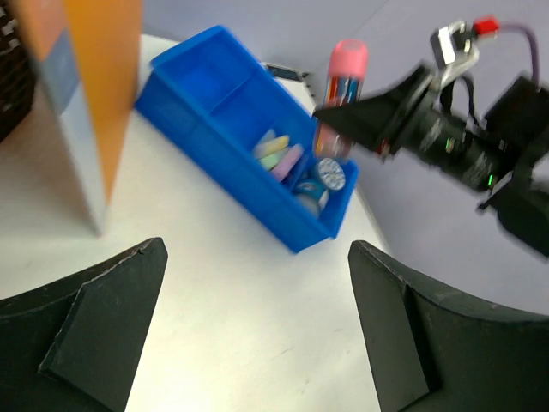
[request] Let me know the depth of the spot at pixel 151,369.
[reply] 35 centimeters.
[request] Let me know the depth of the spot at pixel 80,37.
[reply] 23 centimeters.
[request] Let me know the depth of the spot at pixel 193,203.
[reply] 47 centimeters.
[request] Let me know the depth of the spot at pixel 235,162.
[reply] 47 centimeters.
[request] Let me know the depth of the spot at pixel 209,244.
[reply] 46 centimeters.
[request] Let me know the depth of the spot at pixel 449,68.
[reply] 33 centimeters.
